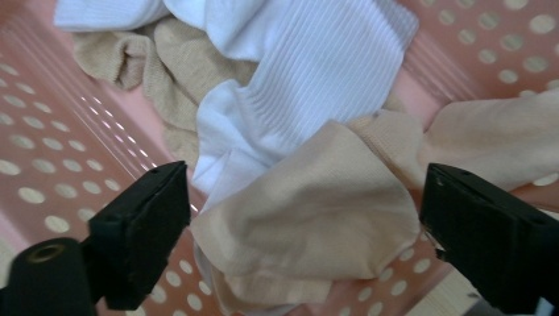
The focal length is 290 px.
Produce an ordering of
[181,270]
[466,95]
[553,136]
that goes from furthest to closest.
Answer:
[466,95] → [181,270] → [553,136]

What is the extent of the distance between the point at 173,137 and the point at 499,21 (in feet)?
0.574

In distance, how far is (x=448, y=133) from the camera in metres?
0.149

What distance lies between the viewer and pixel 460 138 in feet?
0.465

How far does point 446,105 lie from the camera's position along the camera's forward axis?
6.42 inches

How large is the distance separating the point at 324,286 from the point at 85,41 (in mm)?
197

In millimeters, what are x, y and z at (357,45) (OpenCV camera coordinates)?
(43, -61, 154)

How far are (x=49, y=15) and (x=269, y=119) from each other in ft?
0.538

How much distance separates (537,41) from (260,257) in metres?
0.155

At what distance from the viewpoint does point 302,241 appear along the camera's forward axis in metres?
0.130

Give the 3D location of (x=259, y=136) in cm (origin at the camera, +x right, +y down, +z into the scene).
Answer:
(-1.0, -1.1, 14.2)

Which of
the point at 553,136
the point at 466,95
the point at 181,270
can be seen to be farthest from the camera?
the point at 466,95

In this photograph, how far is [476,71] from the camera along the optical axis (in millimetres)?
162

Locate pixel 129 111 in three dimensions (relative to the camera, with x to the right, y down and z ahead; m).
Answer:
(-0.092, -0.029, 0.177)

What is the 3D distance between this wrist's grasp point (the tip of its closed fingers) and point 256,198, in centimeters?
2.1

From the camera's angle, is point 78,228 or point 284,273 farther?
point 284,273

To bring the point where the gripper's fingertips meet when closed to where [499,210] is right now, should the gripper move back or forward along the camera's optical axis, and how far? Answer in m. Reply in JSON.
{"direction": "back", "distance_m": 0.048}

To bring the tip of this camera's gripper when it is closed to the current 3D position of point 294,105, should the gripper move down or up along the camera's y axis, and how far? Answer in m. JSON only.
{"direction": "up", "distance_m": 0.034}

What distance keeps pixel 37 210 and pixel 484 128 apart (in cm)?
19.0

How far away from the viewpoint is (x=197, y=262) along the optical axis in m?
0.153

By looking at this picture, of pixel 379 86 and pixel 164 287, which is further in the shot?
pixel 379 86

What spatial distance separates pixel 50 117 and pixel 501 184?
22.3cm

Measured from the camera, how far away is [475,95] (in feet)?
0.556

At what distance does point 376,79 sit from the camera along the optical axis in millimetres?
154

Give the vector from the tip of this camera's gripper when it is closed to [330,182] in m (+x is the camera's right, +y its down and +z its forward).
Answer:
(0.011, 0.003, 0.001)

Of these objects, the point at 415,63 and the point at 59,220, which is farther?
the point at 415,63

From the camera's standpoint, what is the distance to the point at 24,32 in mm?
181
